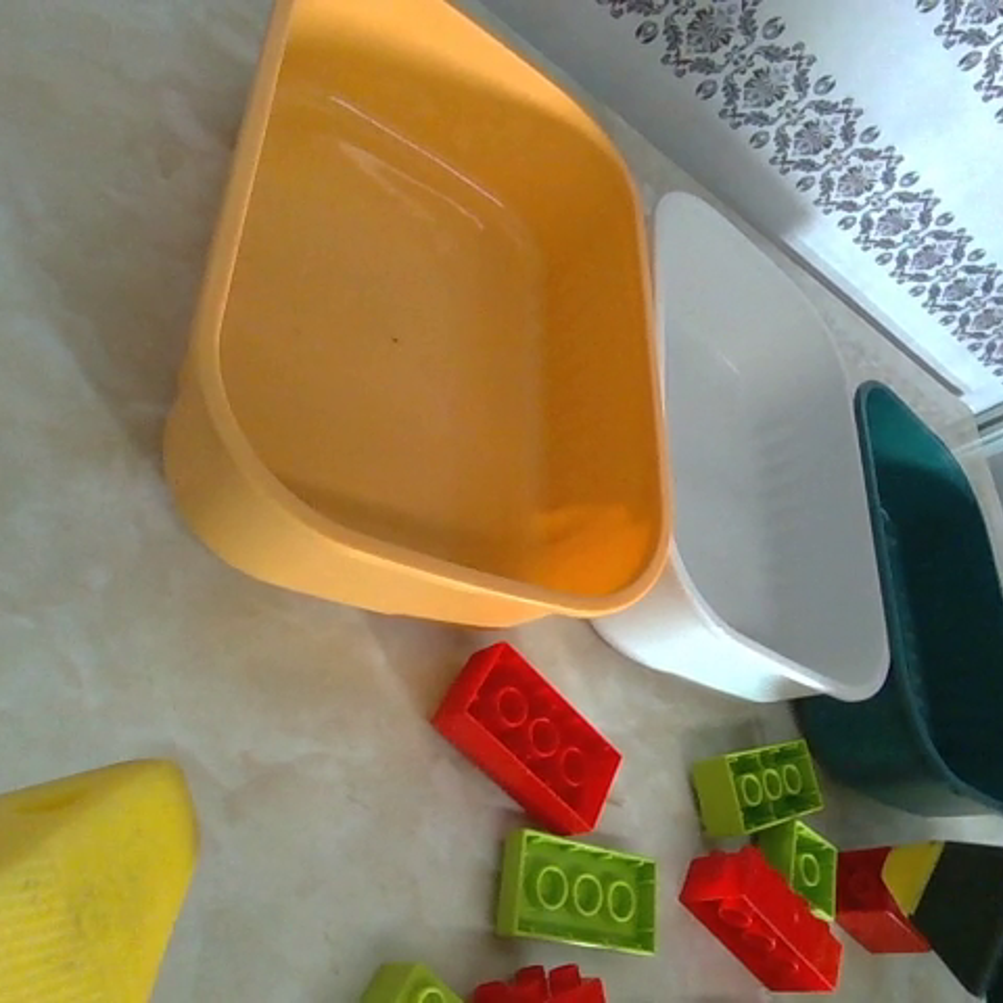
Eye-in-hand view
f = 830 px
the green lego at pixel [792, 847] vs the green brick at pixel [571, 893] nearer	the green brick
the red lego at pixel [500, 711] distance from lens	11 inches
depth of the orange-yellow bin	12 inches
